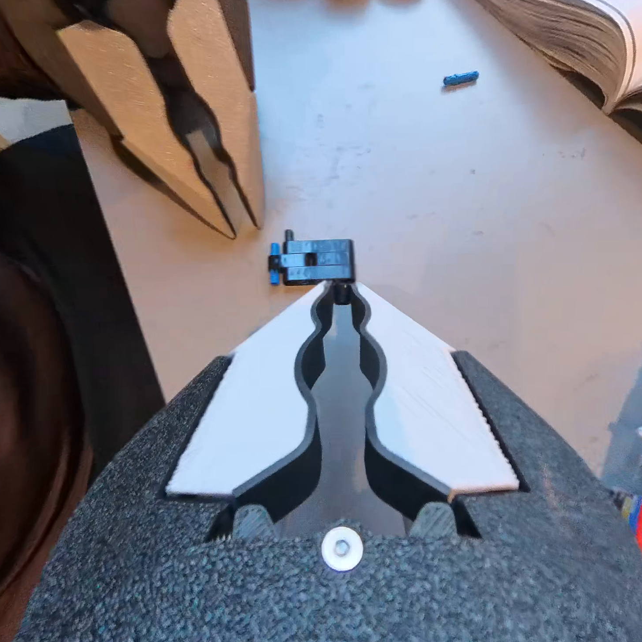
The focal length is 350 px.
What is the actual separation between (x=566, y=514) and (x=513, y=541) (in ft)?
0.038

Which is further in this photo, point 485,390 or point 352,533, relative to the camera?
point 485,390

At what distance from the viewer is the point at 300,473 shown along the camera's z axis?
7.0 cm

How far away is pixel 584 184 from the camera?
20.6 centimetres

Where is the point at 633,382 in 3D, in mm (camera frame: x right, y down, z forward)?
(159, 31, 169)

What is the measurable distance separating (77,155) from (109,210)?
0.589 ft

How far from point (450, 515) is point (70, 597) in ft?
0.188

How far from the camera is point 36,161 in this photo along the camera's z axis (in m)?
0.339

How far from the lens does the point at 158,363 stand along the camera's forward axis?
0.610 ft

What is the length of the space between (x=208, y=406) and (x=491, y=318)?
0.514 feet

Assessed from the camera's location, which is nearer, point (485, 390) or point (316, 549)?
point (316, 549)

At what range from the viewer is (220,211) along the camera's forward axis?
189 millimetres

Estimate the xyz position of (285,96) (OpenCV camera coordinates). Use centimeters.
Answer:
(-2.2, -14.9, 23.8)

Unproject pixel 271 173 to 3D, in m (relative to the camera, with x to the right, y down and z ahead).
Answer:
(-0.029, -0.090, 0.219)

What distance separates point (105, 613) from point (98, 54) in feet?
0.633

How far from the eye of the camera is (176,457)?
7.1 centimetres

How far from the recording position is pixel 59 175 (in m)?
0.332

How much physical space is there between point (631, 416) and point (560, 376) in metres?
0.037

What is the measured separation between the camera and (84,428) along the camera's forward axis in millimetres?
262

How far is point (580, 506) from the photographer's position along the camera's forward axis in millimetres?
58
